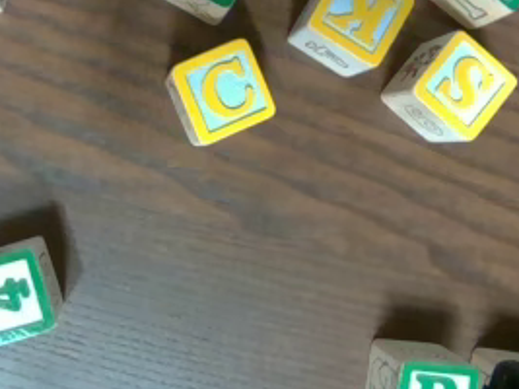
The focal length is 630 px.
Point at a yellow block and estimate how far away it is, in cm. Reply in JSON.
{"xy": [216, 80], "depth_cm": 22.2}
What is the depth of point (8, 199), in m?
0.248
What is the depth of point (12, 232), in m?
0.249
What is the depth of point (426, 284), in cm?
26.1
